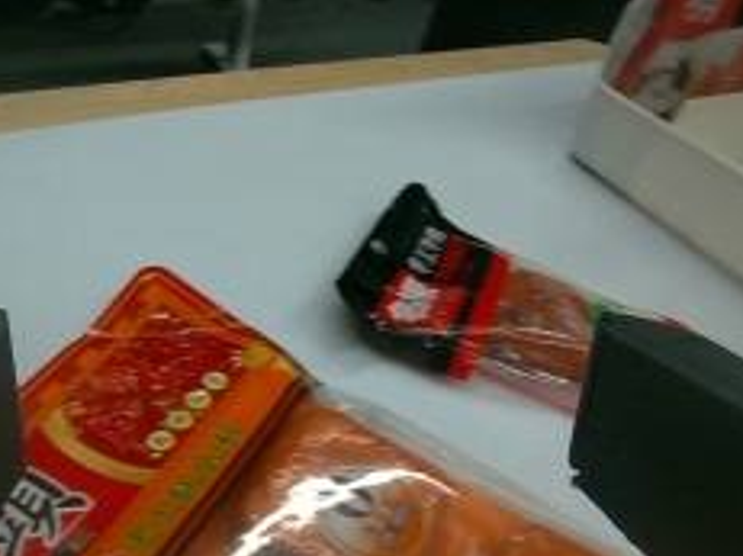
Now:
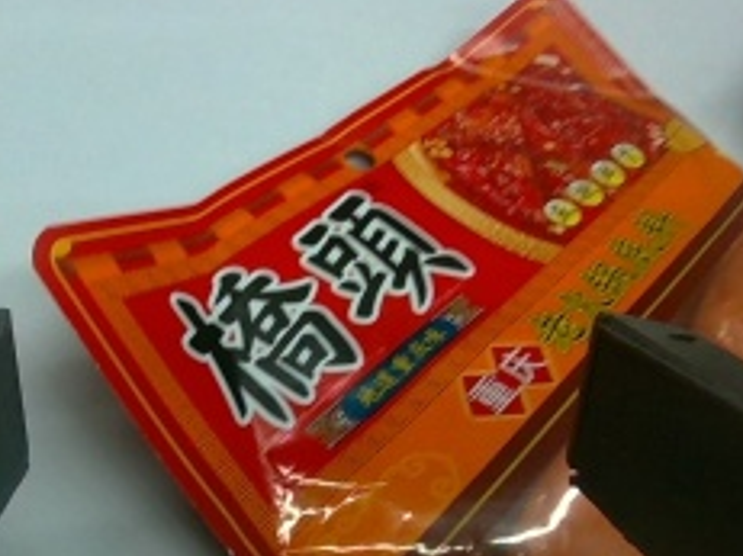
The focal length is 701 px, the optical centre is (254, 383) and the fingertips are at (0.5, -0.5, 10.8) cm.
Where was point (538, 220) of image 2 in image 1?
[143, 450]
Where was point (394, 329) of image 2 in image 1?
out of view
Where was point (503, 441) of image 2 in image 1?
out of view
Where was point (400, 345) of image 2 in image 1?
out of view
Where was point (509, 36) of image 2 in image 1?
[131, 305]
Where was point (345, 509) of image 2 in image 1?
out of view
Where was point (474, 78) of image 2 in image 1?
[106, 342]
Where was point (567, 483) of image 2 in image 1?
out of view
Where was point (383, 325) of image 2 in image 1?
out of view
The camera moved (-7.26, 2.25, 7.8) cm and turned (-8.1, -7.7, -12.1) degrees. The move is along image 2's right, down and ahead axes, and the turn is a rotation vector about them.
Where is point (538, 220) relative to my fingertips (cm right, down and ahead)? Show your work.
Match in image 1: (143, 450)
Lens distortion: small
With the camera's turn undone = (143, 450) rotated by (8.1, 7.7, 12.1) degrees = (237, 336)
Shift in x = 237 − 538 = -301 px
Pixels from centre = 237 − 254 = -17 px
Depth = (focal length × move right − pixels from centre × move ahead) / shift = (701 × (-7.26) − (-17) × 7.8) / (-301) = (-5089.26 − (-132.6)) / (-301) = -4956.66 / (-301) = 16.5 cm
Right of the camera = (x − centre x) × depth / focal length = (538 − 254) × 16.5 / 701 = 6.7 cm
Down from the camera = (y − centre y) × depth / focal length = (220 − 383) × 16.5 / 701 = -3.8 cm
From the fingertips = (right, down, depth) − fingertips = (6.7, -3.8, 16.5) − (0.5, -0.5, 10.8) = (6.2, -3.3, 5.7) cm
Is that point where the fingertips would close? no
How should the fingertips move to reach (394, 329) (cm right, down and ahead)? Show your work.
Match in image 1: out of view, so can't triangulate
Depth by eye ≈ 13.9 cm
Right of the camera = (x − centre x) × depth / focal length = (394 − 254) × 13.9 / 701 = 2.8 cm
Down from the camera = (y − centre y) × depth / focal length = (329 − 383) × 13.9 / 701 = -1.1 cm
From the fingertips = (right, down, depth) − fingertips = (2.8, -1.1, 13.9) − (0.5, -0.5, 10.8) = (2.3, -0.6, 3.1) cm
Is that point where the fingertips would close? no
